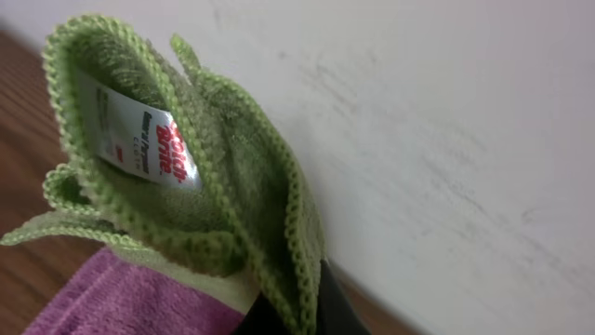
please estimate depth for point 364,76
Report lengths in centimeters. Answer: around 23.3 centimeters
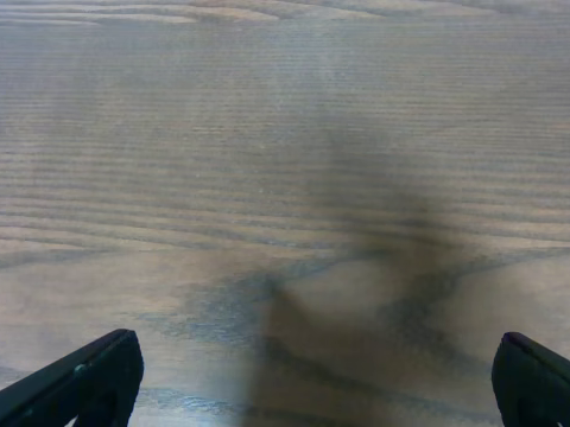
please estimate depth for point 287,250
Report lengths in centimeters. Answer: around 20.7 centimeters
